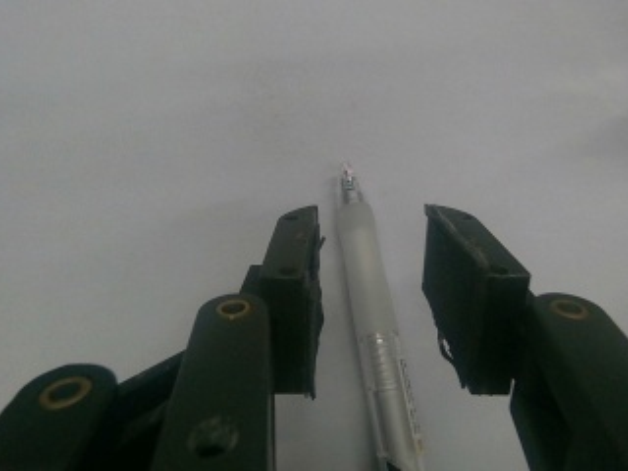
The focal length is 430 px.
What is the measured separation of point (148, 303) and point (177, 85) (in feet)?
0.259

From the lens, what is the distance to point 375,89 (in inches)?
6.24

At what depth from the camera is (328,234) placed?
136 mm

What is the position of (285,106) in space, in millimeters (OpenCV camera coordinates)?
(-10, -46, 153)

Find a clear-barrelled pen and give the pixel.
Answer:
[375, 295]

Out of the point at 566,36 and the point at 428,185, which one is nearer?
the point at 428,185

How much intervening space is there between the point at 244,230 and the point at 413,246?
2.11 inches

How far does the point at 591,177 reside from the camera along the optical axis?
15.0 centimetres

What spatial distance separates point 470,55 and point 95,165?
0.475 feet

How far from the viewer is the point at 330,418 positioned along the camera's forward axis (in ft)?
0.376

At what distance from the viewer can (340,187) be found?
5.57 inches

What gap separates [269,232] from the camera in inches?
5.28

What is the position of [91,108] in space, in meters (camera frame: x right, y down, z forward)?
(-0.076, -0.043, 0.147)

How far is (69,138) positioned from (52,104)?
16 millimetres

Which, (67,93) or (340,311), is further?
(67,93)

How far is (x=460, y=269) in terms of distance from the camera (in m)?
0.082

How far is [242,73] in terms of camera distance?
0.157 meters
